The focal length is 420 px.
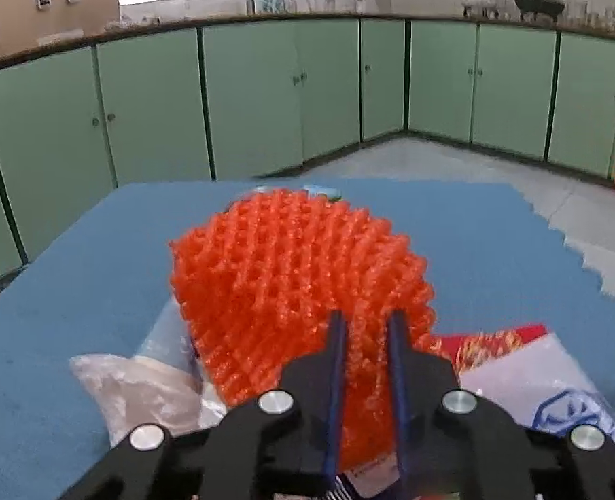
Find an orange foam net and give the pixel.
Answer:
(290, 268)

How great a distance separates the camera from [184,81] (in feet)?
4.863

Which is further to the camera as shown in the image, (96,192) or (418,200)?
(96,192)

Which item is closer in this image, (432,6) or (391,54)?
(391,54)

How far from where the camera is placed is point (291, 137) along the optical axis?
192.8cm

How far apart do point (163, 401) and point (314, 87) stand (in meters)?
1.925

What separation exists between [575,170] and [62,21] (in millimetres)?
2444

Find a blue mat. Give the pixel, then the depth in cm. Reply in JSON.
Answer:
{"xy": [45, 320], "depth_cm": 30.8}

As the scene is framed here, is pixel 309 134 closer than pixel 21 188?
No

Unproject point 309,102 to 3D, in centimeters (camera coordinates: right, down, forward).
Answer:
(-0.2, -70.2, 192.2)

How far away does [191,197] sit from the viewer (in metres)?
0.515

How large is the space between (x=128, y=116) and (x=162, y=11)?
711mm

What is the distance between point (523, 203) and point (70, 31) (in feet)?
5.402

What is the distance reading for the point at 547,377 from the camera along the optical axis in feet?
0.517

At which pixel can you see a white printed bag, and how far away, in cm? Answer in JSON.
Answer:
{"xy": [534, 388], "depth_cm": 15.6}

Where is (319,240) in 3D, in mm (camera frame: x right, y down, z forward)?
(4, -3, 148)

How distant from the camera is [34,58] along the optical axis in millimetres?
1067

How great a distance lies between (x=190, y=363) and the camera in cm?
21.3

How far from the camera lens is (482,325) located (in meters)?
0.270

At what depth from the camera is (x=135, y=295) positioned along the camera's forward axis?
1.101ft
